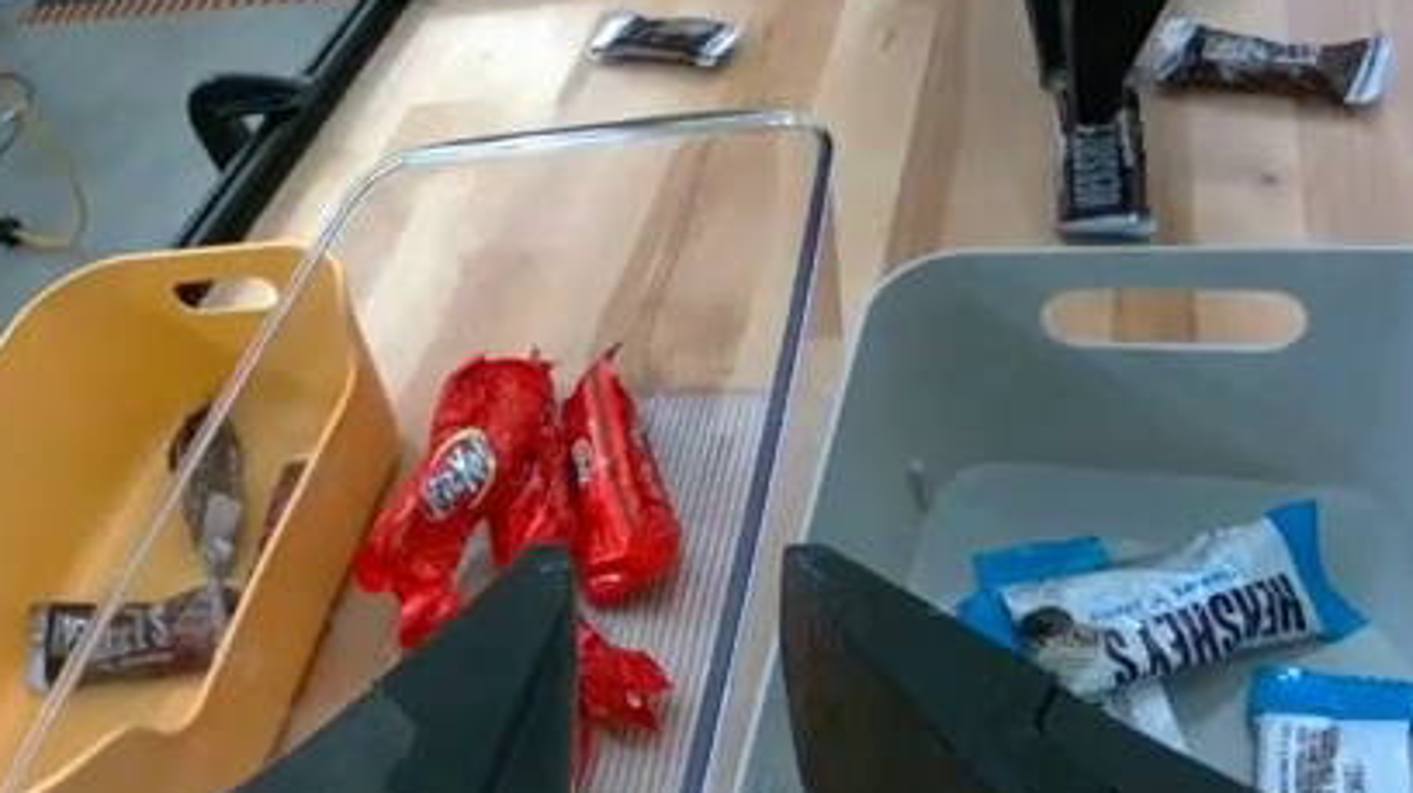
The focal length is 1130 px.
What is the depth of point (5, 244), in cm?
260.4
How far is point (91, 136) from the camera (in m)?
2.833
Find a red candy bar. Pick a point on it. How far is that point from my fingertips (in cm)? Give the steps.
Where the fingertips would meet: pixel (682, 590), depth ≈ 11.0 cm
Red candy bar: pixel (632, 535), depth ≈ 33.5 cm
Forward = object depth − fingertip depth = 33.5 − 11.0 = 22.5 cm
Right of the fingertips ≈ 0.6 cm
Down from the fingertips ≈ 2.3 cm
Straight-line distance = √(forward² + right² + down²) = √(22.5² + 0.6² + 2.3²) = 22.6 cm
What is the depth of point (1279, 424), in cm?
28.1
